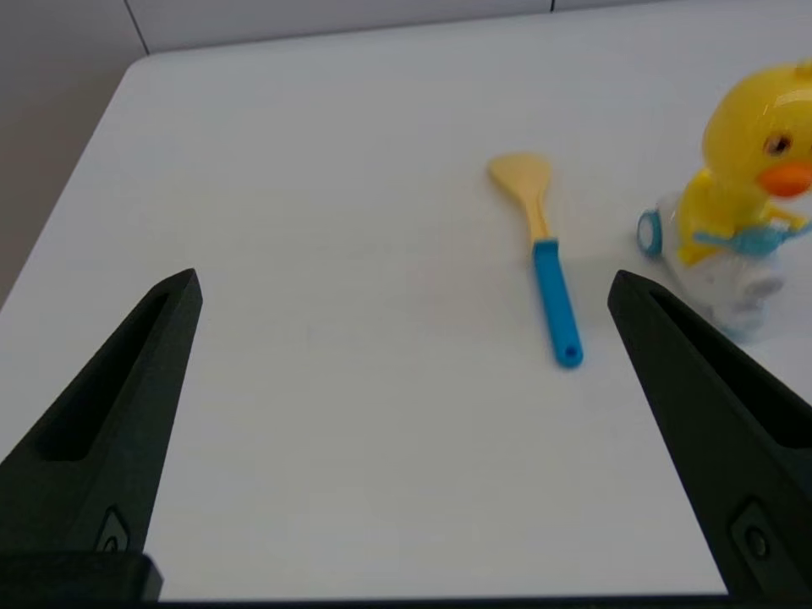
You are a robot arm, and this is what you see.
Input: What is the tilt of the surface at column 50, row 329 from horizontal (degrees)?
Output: Around 0 degrees
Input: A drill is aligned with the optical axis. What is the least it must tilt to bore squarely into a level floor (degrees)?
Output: Around 37 degrees
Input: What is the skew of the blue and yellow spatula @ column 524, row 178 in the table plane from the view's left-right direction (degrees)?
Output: Around 88 degrees
